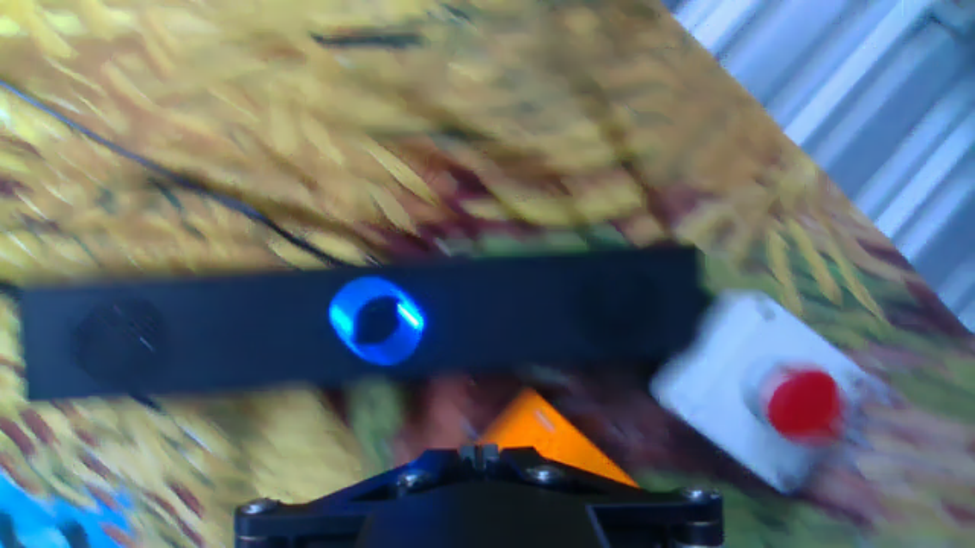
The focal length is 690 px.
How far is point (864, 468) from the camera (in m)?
0.408
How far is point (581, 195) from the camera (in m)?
0.392
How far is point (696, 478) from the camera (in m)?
0.397
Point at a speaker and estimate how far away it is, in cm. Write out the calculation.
Location: (143, 337)
Opposite edges: (24, 346), (708, 302)
Apparent span = √((708 - 24)² + (346 - 302)²) = 685 px
True span ≈ 32.3 cm
Distance from the camera = focal length × true span / apparent span = 690 × 32.3 / 685 = 32.5 cm
